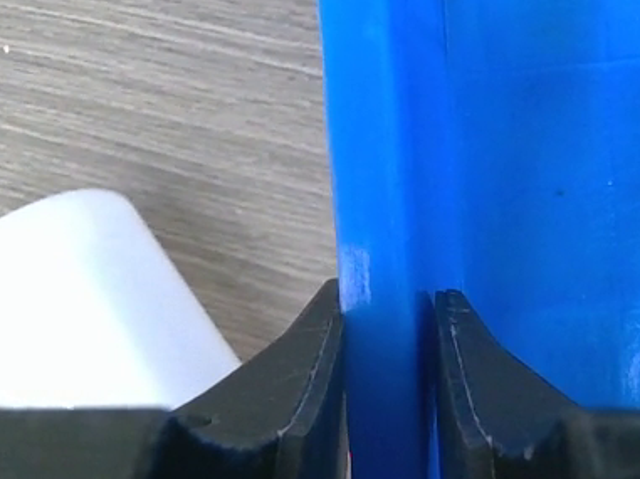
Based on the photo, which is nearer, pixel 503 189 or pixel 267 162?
pixel 503 189

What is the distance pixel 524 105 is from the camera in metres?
0.173

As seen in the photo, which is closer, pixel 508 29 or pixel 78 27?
pixel 508 29

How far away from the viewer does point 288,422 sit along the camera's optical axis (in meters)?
0.077

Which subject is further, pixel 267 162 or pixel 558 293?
pixel 267 162

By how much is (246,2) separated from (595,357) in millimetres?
148

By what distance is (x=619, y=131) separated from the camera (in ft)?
0.548

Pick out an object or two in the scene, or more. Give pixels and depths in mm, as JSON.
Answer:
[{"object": "white plastic squeeze bottle", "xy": [84, 296], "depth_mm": 172}, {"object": "blue compartmented plastic bin", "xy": [370, 78], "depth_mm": 110}]

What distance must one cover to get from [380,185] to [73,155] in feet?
0.493

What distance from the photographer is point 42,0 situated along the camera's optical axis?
0.750 feet

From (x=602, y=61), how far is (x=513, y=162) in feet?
0.116

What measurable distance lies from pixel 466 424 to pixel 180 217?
157mm

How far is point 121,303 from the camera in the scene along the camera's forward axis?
0.174 metres

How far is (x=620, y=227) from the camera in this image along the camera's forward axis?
169 millimetres

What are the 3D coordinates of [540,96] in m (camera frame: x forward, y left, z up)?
(0.171, -0.059, 0.039)

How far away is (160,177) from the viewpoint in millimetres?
219

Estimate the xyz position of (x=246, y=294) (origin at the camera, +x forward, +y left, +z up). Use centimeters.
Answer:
(21.2, 2.3, -1.7)

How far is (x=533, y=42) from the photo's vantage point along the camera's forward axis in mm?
170
